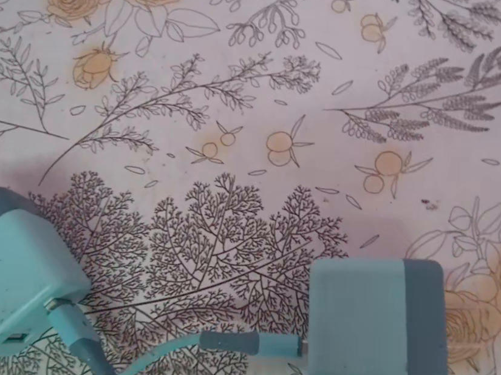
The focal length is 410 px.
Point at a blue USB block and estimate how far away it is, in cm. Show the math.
Position in the image: (374, 301)
Edge pixels: (309, 323), (445, 325)
Size in the image = sqrt((445 - 309)^2 + (325 - 323)^2) = 136 px
Real size: about 4.5 cm
Depth = focal length * real size / size in the image = 410 * 4.5 / 136 = 13.6 cm
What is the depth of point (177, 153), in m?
0.18
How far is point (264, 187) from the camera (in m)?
0.17
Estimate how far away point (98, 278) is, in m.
0.17
